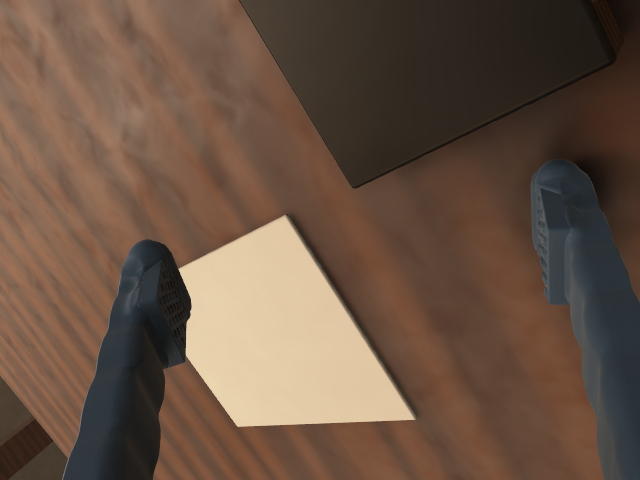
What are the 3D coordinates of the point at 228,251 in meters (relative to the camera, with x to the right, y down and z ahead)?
(-0.051, 0.006, 0.276)

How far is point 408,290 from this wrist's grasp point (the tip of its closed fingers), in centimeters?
6.1

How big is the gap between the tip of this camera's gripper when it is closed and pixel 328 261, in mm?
67

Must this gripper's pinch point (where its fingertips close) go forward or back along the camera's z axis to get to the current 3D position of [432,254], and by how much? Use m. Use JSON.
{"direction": "forward", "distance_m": 0.031}

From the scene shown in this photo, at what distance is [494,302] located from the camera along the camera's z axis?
20.3 centimetres

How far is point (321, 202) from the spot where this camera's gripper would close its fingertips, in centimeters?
5.3

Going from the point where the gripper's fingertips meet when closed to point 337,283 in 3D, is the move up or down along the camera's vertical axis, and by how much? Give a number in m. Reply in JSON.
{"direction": "down", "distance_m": 0.022}

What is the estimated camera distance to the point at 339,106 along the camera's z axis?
0.17 m

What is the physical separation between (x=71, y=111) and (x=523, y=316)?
0.27 metres

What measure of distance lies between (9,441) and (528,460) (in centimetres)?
344.1

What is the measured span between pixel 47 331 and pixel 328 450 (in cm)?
34.0

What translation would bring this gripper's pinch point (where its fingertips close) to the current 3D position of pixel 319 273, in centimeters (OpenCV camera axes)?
(-1.0, 1.7, 6.9)

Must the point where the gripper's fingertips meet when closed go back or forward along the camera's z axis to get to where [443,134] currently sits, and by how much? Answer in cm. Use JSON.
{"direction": "back", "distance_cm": 2.6}

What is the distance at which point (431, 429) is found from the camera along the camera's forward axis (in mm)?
263

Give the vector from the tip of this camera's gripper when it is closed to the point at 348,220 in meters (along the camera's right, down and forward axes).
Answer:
(0.003, -0.009, 0.046)

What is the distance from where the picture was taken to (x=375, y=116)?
160 mm

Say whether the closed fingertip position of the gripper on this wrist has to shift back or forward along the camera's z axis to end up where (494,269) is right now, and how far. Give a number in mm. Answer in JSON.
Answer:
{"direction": "forward", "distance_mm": 19}

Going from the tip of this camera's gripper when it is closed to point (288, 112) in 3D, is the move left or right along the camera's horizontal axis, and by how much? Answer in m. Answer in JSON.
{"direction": "left", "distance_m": 0.024}

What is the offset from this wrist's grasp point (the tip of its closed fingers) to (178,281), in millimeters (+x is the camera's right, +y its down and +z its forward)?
(-61, 15, 0)

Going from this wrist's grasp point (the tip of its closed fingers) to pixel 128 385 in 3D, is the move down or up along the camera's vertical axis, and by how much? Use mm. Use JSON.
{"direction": "down", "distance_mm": 34}
